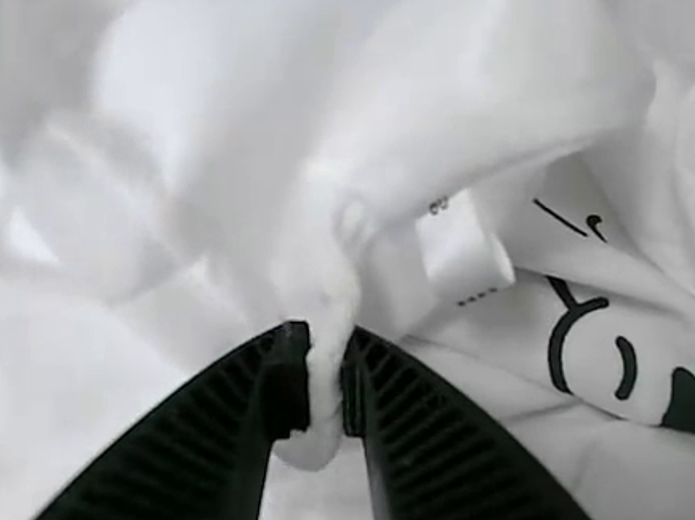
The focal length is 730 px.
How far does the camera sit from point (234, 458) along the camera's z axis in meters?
0.100

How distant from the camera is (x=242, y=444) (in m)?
0.102

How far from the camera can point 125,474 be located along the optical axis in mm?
94

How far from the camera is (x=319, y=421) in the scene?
129mm

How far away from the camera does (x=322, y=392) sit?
0.127 m

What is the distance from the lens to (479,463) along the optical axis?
96mm

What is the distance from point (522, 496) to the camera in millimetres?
90

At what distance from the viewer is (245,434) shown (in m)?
0.104

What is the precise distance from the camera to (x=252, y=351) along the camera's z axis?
12.4cm
